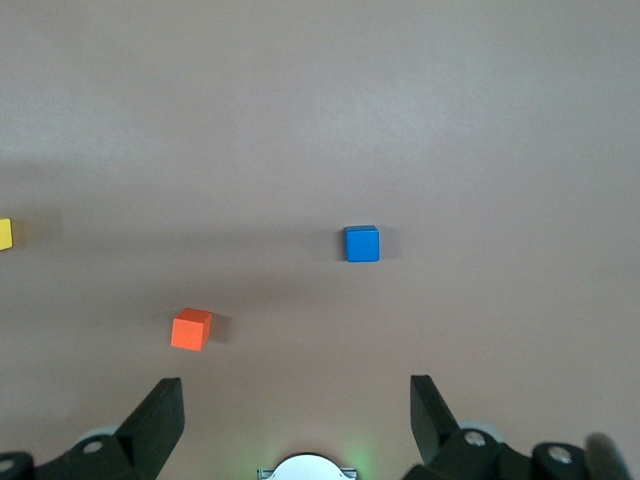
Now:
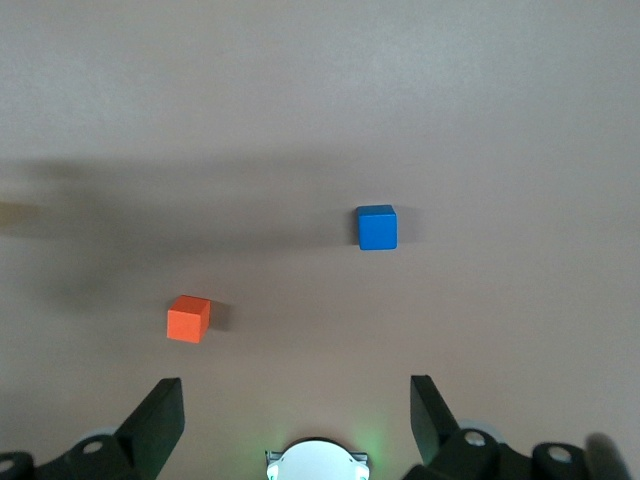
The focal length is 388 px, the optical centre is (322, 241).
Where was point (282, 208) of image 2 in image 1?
[280, 227]
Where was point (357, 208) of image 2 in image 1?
[345, 228]
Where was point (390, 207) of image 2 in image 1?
[373, 226]
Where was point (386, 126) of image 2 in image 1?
[369, 158]
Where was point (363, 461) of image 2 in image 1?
[352, 478]
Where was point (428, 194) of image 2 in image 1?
[406, 216]
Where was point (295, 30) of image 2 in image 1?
[294, 81]
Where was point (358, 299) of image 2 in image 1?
[346, 311]
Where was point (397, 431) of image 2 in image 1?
[385, 445]
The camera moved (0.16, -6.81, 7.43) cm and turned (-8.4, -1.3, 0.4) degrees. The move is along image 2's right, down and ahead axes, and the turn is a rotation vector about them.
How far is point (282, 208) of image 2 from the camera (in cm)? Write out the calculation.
Same point in image 1: (280, 227)
Lens distortion: small
With the camera's turn undone = (280, 227) rotated by (8.4, 1.3, -0.4) degrees = (288, 170)
Disparity in y = 170 - 208 = -38 px
Pixels from centre = 170 - 241 = -71 px
Depth = (focal length * move down - pixels from centre * move ahead) / disparity = (388 * (-6.81) - (-71) * 7.43) / (-38) = (-2642.28 - (-527.53)) / (-38) = -2114.75 / (-38) = 55.7 cm
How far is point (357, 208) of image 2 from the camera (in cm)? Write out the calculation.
Same point in image 1: (345, 228)
Lens distortion: small
With the camera's turn undone = (345, 228) rotated by (8.4, 1.3, -0.4) degrees = (354, 170)
Disparity in y = 170 - 208 = -38 px
Pixels from centre = 170 - 241 = -71 px
Depth = (focal length * move down - pixels from centre * move ahead) / disparity = (388 * (-6.81) - (-71) * 7.43) / (-38) = (-2642.28 - (-527.53)) / (-38) = -2114.75 / (-38) = 55.7 cm
